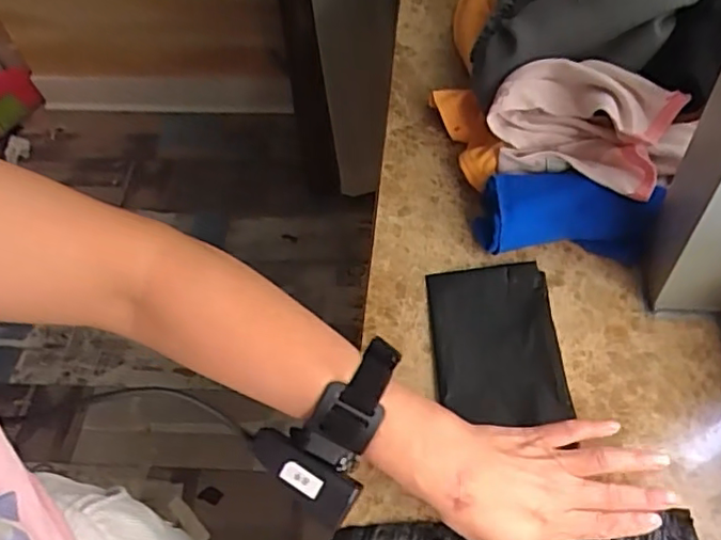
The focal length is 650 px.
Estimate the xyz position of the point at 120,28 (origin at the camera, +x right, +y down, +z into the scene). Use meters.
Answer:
(-0.605, -0.611, 1.685)

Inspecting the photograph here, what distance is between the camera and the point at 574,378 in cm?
46.2

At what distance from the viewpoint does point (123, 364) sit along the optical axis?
147.4 centimetres

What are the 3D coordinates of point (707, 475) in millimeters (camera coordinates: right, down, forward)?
(230, 136, 418)

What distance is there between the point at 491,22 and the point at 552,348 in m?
0.289

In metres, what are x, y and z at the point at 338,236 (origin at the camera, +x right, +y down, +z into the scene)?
(-0.056, -0.085, 1.659)

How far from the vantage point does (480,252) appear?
0.527 m

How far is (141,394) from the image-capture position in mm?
1424

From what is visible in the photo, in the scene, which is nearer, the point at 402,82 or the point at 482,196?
the point at 482,196

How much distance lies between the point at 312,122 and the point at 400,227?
1162 millimetres

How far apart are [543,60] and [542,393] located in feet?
0.876

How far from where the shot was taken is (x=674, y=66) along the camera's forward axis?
51.6cm

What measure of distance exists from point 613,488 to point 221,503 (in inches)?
40.92

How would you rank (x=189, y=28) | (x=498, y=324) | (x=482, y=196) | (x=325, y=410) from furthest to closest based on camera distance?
1. (x=189, y=28)
2. (x=482, y=196)
3. (x=498, y=324)
4. (x=325, y=410)

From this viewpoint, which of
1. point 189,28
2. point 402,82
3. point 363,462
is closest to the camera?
point 363,462

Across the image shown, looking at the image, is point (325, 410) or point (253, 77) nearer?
point (325, 410)

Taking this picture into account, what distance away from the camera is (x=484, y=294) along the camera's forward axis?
19.63 inches

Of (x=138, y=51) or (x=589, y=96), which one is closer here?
(x=589, y=96)

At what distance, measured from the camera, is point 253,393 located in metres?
0.374

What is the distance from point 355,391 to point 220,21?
1.437 metres

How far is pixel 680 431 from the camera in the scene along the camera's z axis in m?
0.436

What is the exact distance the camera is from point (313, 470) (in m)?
0.376

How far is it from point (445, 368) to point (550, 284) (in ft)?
0.369
